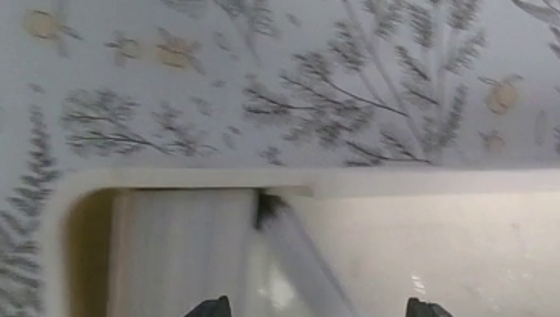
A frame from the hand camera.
Q1. How far apart are point (216, 3) and point (68, 78) in real space, point to point? I need it in centimeters.
A1. Around 5.5 centimetres.

Q2. What distance is point (505, 166) from the camera at? I need it in centimeters.
A2. It's roughly 26.5 centimetres from the lens.

Q3. Between point (439, 236) and point (100, 219), what's the distance? I need it in centimeters.
A3. My estimate is 13.6 centimetres.

Q4. which one is more distant point (100, 219) or point (273, 147)
A4. Point (273, 147) is the more distant one.

Q5. Give me the depth of point (317, 313). I need it in centimeters.
A5. Depth: 18.1 centimetres.

Q6. Tell me how far into the scene point (216, 3) sits, measured from the camera. I need it in centimeters.
A6. The camera is 23.4 centimetres from point (216, 3).

Q7. Could you work out the distance between point (505, 166) and point (273, 147)? I need it in centimeters.
A7. Estimated: 9.8 centimetres.

